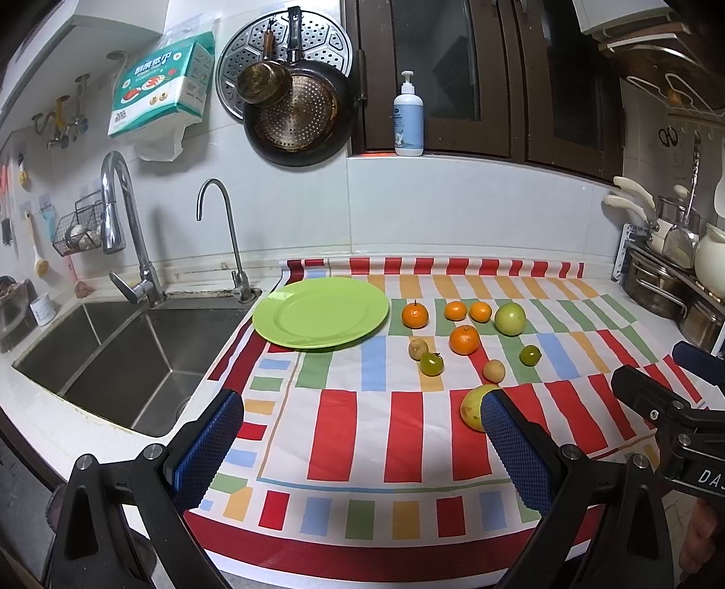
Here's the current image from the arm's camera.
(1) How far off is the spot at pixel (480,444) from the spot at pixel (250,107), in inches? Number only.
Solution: 25.3
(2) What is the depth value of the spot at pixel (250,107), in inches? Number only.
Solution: 17.4
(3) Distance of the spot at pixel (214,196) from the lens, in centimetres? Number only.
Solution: 56.9
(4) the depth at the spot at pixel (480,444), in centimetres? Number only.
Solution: 23.9
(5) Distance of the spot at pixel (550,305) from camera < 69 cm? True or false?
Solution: True
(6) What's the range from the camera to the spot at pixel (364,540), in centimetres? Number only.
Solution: 16.4
